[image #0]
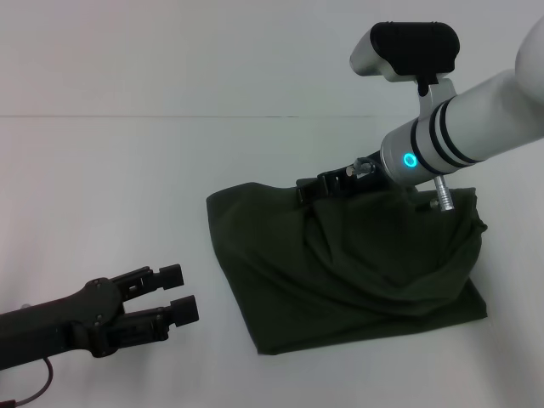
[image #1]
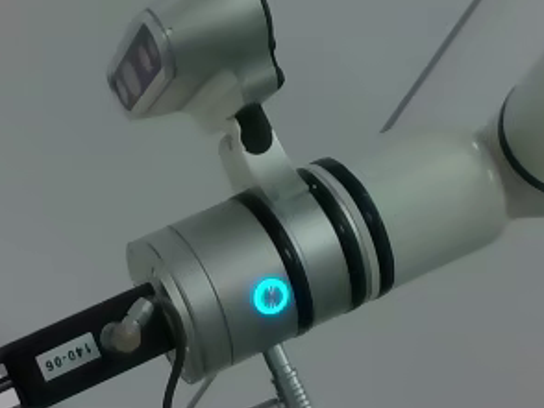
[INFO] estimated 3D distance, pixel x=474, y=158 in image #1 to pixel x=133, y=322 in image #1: 150 millimetres.
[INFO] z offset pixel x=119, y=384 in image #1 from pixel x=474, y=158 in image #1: 456 millimetres.
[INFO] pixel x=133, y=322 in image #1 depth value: 421 millimetres.
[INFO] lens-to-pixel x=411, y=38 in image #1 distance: 911 millimetres.
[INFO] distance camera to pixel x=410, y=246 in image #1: 446 millimetres.
